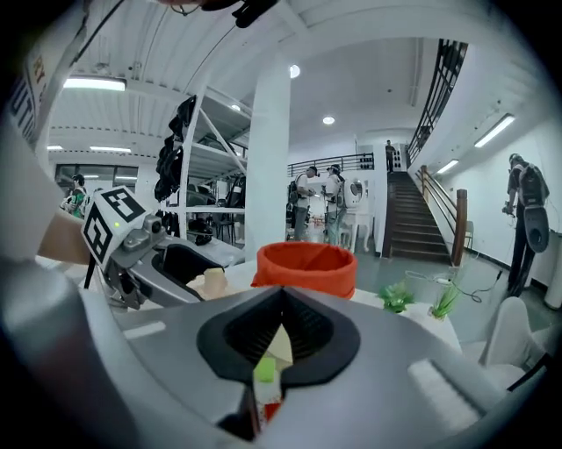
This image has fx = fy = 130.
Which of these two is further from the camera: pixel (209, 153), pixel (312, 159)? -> Probably pixel (312, 159).
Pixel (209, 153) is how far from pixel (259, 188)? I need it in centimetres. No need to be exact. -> approx 46 cm
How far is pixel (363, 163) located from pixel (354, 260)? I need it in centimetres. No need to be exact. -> Approximately 711 cm.
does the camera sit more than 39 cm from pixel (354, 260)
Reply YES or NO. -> NO
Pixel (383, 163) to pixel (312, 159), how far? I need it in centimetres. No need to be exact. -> The distance is about 471 cm.
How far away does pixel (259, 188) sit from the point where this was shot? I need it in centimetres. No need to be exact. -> I'd say 91 cm.
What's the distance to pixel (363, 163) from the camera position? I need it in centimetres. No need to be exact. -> Close to 554 cm.
